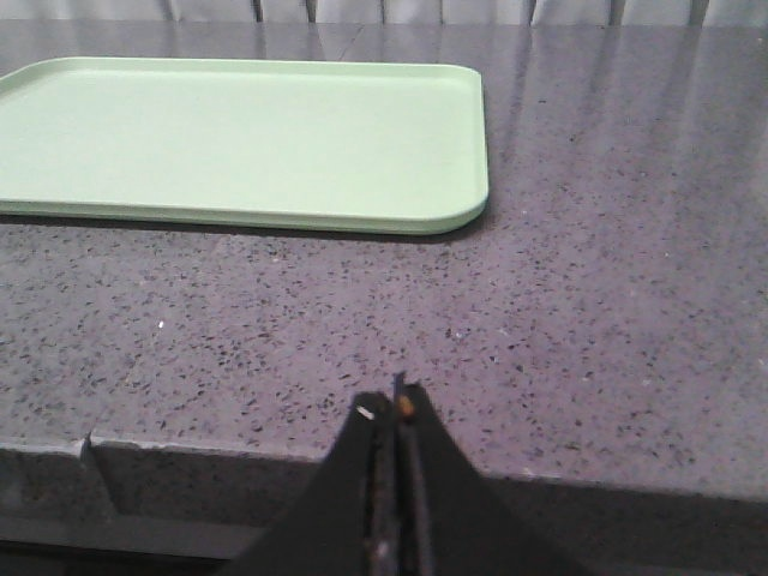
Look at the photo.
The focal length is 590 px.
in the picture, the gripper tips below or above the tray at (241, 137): below
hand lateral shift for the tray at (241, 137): left: 3.7 inches
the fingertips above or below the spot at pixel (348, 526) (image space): above
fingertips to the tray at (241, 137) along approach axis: 11.6 inches
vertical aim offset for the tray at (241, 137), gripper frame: up: 0.7 inches
